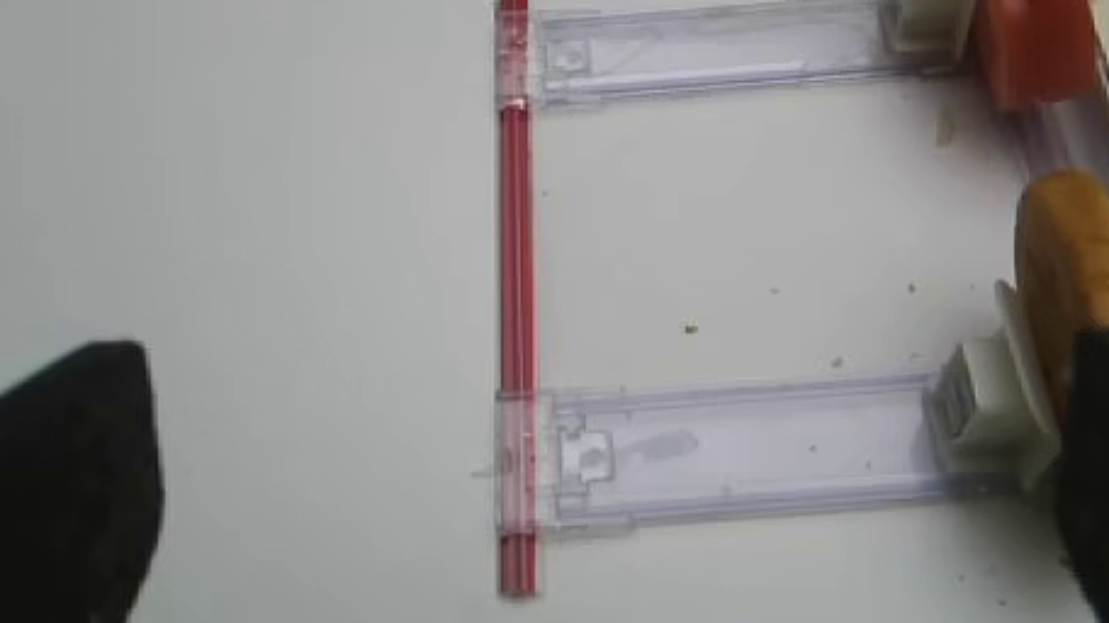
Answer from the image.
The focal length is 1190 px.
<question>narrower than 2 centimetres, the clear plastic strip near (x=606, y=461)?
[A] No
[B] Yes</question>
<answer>[A]</answer>
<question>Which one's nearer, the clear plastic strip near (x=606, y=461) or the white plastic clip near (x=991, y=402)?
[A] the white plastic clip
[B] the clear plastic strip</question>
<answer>[A]</answer>
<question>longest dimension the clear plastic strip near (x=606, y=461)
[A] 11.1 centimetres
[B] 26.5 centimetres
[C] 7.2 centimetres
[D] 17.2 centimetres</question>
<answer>[A]</answer>
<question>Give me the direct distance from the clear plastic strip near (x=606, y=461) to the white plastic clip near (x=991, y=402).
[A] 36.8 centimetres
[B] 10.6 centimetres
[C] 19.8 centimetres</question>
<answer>[B]</answer>
